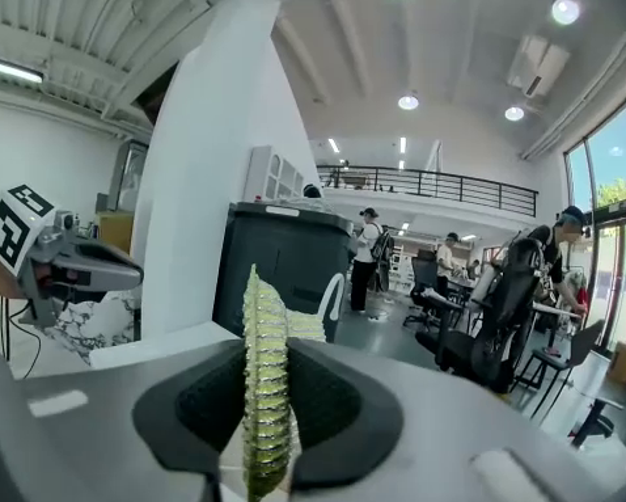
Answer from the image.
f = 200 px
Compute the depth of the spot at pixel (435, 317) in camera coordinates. About 2.69 metres.
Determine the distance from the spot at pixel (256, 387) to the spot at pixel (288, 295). About 0.67 metres.
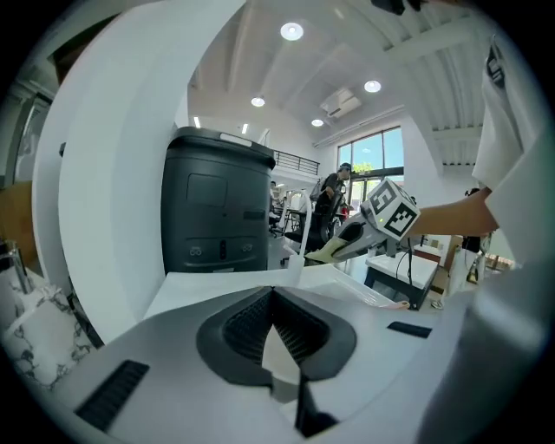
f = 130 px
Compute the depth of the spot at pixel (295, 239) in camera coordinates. About 1.48 metres.
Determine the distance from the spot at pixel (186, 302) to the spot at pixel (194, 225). About 0.27 metres.
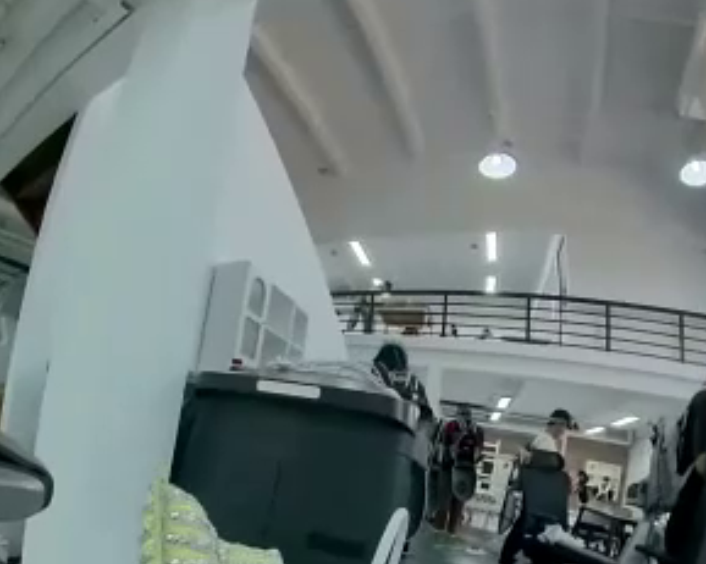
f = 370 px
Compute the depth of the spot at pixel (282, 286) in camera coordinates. About 2.61 metres.
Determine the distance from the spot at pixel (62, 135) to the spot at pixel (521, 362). About 5.22 metres.
